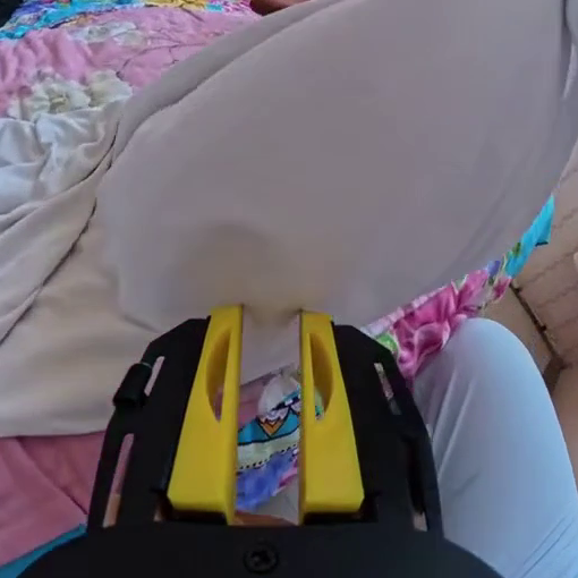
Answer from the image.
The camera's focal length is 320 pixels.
camera-to-point (132, 48) distance (cm):
42.9
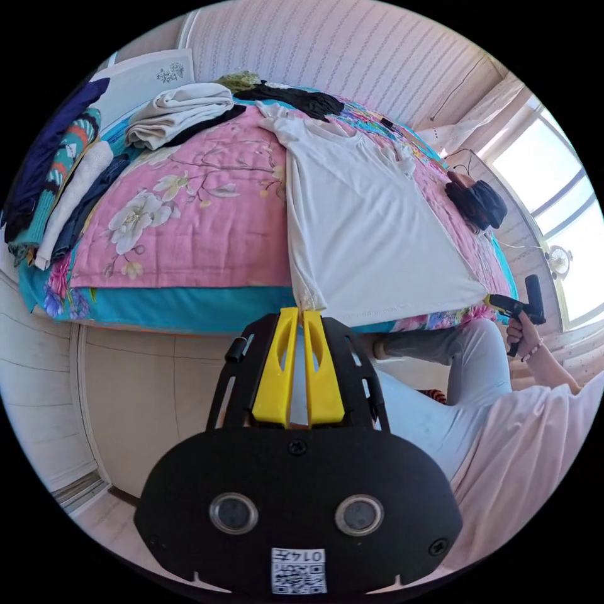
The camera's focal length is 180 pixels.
camera-to-point (333, 168) distance (cm):
33.5
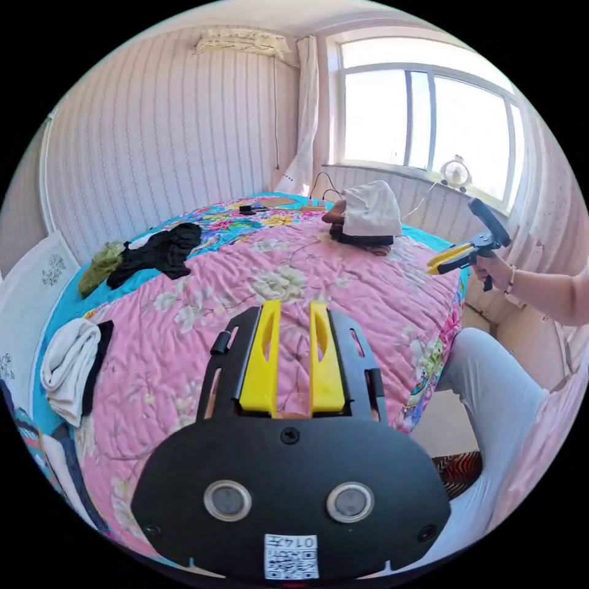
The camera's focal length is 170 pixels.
camera-to-point (191, 329) distance (cm):
40.4
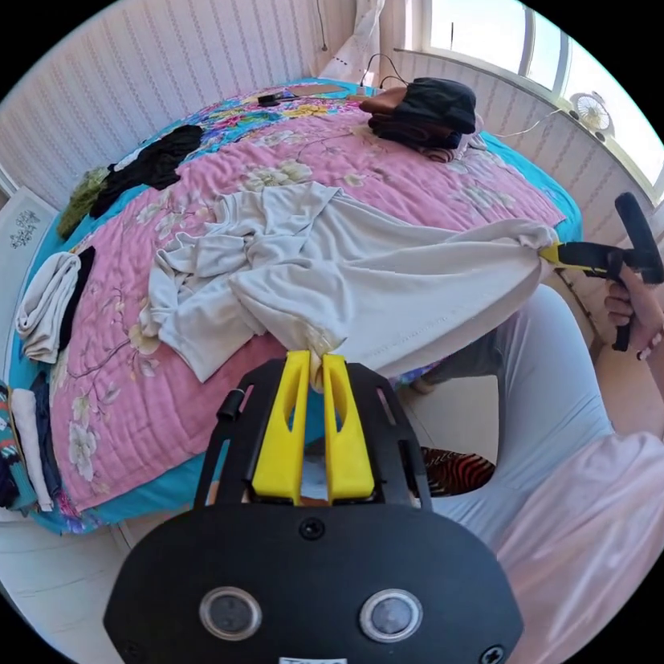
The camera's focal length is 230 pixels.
camera-to-point (374, 178) distance (cm):
45.6
